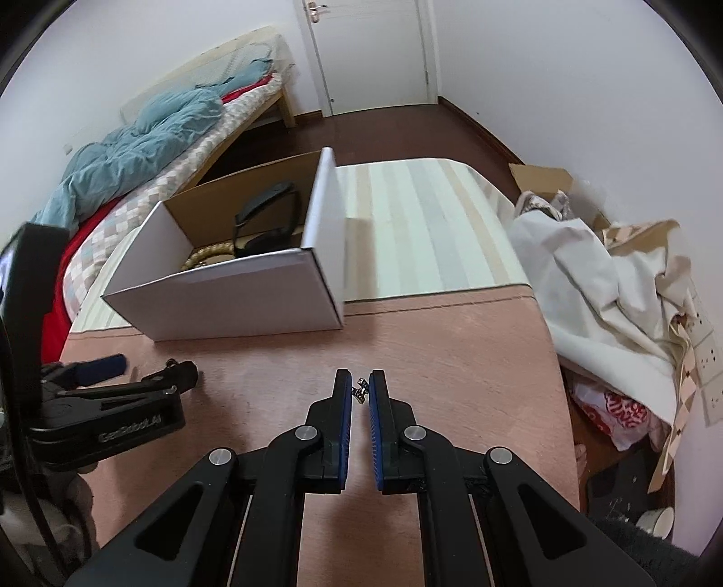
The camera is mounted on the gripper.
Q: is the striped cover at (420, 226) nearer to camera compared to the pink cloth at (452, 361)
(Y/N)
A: N.
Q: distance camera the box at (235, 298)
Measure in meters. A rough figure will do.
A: 0.15 m, roughly.
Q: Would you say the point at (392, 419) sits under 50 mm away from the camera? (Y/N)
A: N.
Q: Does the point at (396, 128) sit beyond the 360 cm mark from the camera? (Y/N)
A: N.
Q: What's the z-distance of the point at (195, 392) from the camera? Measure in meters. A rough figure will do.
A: Roughly 0.17 m from the viewpoint.
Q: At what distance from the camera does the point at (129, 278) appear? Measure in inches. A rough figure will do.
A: Looks like 7 in.
